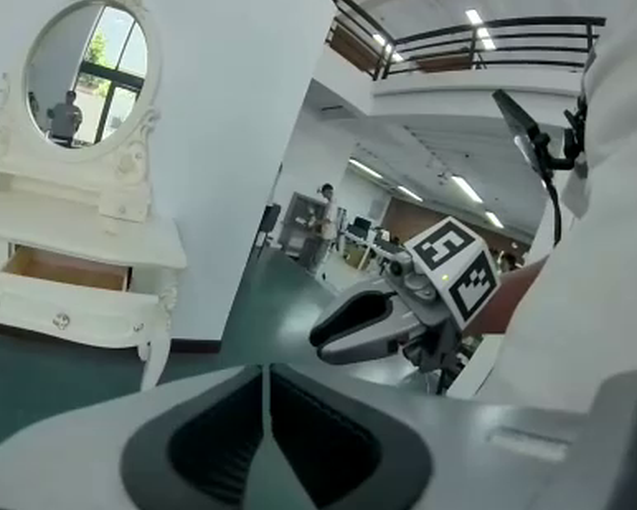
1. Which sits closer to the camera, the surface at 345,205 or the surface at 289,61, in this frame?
surface at 289,61
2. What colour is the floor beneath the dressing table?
The floor is a dark green.
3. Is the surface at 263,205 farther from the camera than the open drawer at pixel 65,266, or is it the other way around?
surface at 263,205
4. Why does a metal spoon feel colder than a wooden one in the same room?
Metal conducts heat away from your hand faster than wood does, so it feels colder even at the same temperature.
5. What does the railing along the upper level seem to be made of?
Dark painted metal, by the look of it.
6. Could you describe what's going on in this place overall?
This looks like a large indoor workspace with an ornate dressing table and oval mirror against a pale wall on the left. A gripper fills the bottom of the view, and another gripper with black-and-white square markers is on the right. Behind them, a person stands in an open area under ceiling lights, with a railed balcony above.
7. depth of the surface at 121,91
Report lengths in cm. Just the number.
63.0
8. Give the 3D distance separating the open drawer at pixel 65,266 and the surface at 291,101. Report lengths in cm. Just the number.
114.1
